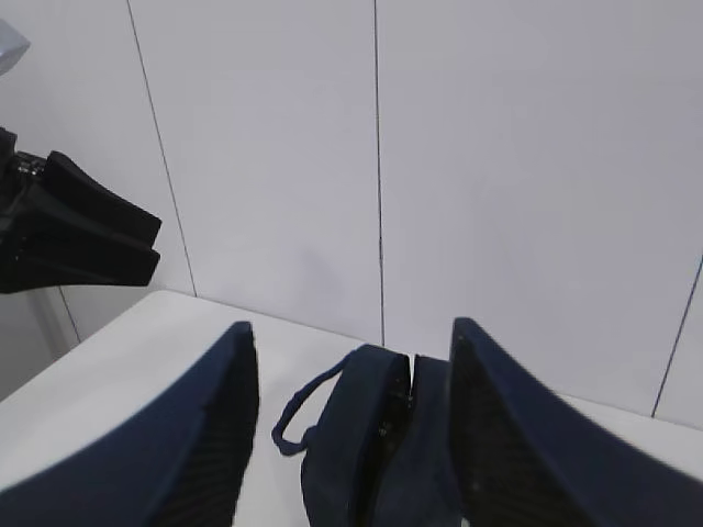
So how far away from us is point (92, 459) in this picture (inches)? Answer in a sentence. The camera is 2.8 inches from point (92, 459).
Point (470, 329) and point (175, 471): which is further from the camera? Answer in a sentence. Point (470, 329) lies farther out.
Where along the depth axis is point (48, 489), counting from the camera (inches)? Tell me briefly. Somewhere near 2.5 inches.
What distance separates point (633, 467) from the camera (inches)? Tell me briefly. Estimated at 2.7 inches.
